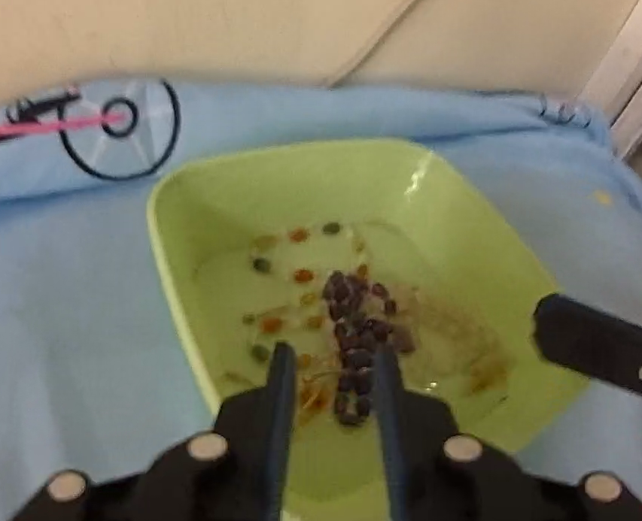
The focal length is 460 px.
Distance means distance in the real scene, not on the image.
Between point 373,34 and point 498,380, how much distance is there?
24.3 cm

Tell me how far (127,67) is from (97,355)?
162 mm

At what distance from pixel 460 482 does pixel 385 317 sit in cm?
16.4

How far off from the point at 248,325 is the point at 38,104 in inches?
6.29

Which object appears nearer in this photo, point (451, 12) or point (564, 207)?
point (451, 12)

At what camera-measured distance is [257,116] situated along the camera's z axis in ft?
0.89

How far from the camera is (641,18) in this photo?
402 millimetres

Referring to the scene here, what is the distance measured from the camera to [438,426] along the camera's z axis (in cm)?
8.7

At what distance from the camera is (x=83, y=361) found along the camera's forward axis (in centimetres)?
18.2

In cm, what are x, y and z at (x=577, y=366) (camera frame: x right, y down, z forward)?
(8.2, 3.5, 13.1)

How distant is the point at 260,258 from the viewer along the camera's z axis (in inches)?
9.63

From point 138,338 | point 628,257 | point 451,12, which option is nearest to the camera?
point 138,338

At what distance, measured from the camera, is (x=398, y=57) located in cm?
33.0

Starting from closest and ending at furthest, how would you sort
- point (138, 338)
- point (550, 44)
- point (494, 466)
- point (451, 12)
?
1. point (494, 466)
2. point (138, 338)
3. point (451, 12)
4. point (550, 44)

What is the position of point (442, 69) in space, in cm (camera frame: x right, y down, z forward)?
(10.3, -16.2, 36.1)

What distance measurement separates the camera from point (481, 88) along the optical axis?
1.333 ft

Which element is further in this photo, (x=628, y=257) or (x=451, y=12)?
(x=628, y=257)

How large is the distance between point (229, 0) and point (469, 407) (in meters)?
0.26

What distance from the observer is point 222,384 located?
0.20m

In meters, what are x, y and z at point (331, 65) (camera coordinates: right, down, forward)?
(0.007, -0.138, 0.308)

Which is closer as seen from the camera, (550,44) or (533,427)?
(533,427)

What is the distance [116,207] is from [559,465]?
0.922 feet

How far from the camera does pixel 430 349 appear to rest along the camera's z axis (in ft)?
0.77
